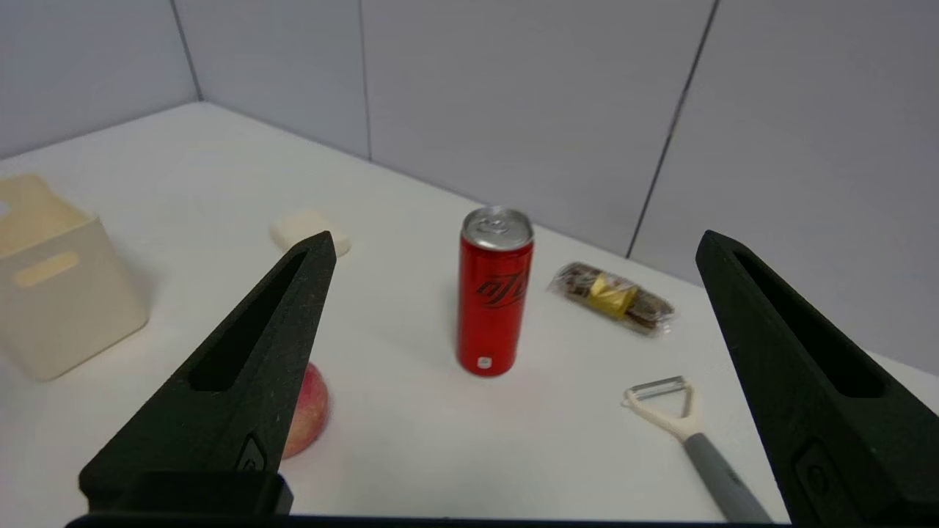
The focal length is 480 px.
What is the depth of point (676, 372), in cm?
45.0
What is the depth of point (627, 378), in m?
0.44
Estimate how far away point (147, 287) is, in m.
0.49
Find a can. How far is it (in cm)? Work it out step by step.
Position in the image: (495, 309)
Opposite edges: (458, 290), (526, 292)
Size in pixels = √((526 - 458)² + (292 - 290)²) = 68 px
True size ≈ 5.2 cm
Depth = focal length × true size / size in pixels = 480 × 5.2 / 68 = 36.7 cm
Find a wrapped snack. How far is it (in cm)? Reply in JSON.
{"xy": [612, 297], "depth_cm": 48.8}
